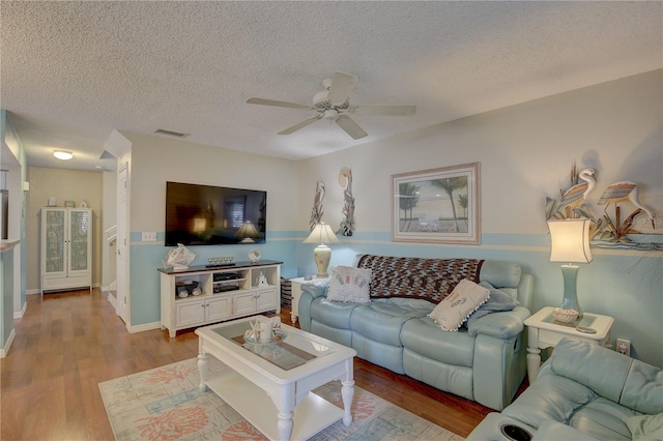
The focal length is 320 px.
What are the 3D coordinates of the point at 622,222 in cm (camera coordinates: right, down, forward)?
(222, 1, 242)

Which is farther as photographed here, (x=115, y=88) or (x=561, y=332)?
(x=115, y=88)

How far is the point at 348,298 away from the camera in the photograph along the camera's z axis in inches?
130

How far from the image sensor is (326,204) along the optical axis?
16.2ft

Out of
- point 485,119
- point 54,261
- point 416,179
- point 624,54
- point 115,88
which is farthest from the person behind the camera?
point 54,261

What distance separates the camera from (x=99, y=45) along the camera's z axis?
1.98 metres

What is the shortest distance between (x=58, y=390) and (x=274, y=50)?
3007mm

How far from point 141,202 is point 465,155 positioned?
381 centimetres

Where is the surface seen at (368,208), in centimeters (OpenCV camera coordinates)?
(50, -16, 430)

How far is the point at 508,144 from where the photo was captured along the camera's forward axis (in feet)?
9.93

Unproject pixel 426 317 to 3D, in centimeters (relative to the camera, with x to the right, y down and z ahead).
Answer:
(82, 83, 273)

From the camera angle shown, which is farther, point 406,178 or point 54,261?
point 54,261

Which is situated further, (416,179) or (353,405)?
(416,179)

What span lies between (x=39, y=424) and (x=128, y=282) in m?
1.95

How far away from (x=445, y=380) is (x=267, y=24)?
267cm

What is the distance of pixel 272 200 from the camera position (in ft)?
17.0

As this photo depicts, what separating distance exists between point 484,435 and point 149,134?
432cm

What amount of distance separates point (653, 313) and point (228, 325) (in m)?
3.23

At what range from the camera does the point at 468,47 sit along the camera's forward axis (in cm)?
202

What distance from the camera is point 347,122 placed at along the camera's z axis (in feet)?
8.36

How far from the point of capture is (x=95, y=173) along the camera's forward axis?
6.46 meters

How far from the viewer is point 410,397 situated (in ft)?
7.91

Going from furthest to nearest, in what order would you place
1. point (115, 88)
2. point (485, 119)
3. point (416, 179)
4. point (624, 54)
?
point (416, 179)
point (485, 119)
point (115, 88)
point (624, 54)
